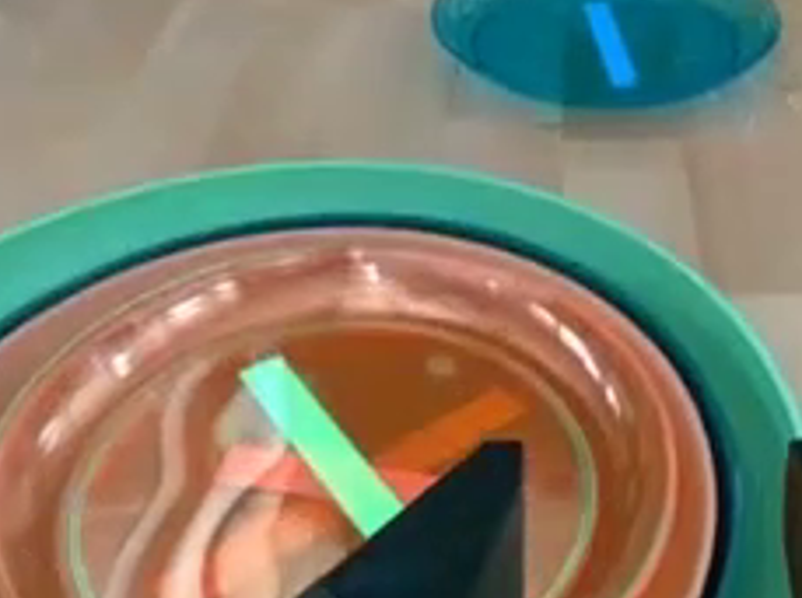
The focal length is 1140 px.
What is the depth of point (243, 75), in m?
0.484
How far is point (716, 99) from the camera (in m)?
0.467
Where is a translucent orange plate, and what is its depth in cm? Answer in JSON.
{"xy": [134, 480], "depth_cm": 27.0}
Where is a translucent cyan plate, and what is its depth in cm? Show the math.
Location: (600, 29)
Opposite edges: (436, 29), (779, 29)
Span in the image = 779 − 436 = 343 px
Physical span ≈ 15.2 cm
Distance = focal length × physical span / span in the image = 1140 × 15.2 / 343 = 50.5 cm
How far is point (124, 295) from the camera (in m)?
0.302
